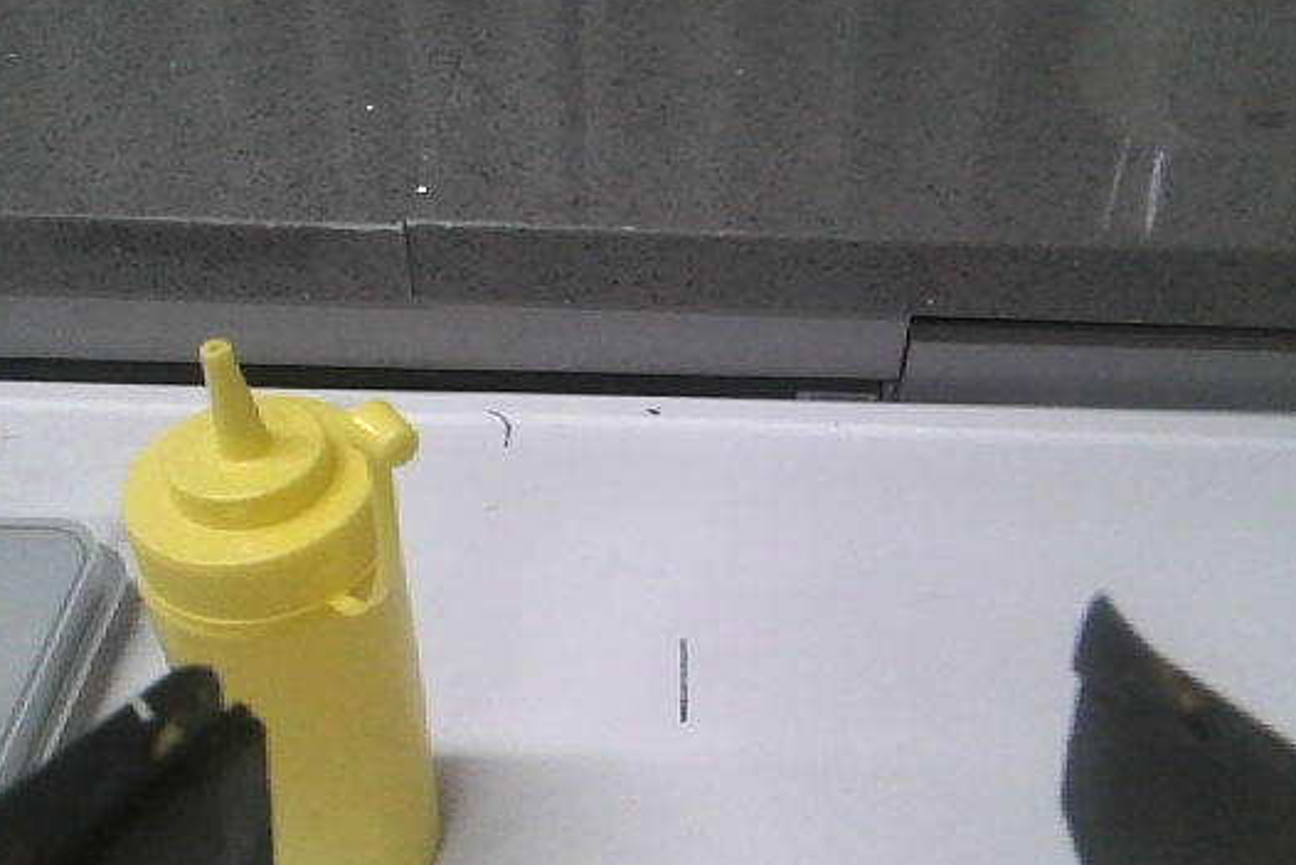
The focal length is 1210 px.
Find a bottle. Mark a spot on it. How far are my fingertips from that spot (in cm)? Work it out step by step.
Where the fingertips would meet: pixel (664, 745), depth ≈ 11.7 cm
Bottle: pixel (259, 503), depth ≈ 27.2 cm
Forward = object depth - fingertip depth = 27.2 - 11.7 = 15.5 cm
Right of the fingertips ≈ -8.6 cm
Down from the fingertips ≈ -1.2 cm
Distance = √(forward² + right² + down²) = √(15.5² + (-8.6)² + (-1.2)²) = 17.8 cm
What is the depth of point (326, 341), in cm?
56.3
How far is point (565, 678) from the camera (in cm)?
44.6
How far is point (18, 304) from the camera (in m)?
0.554
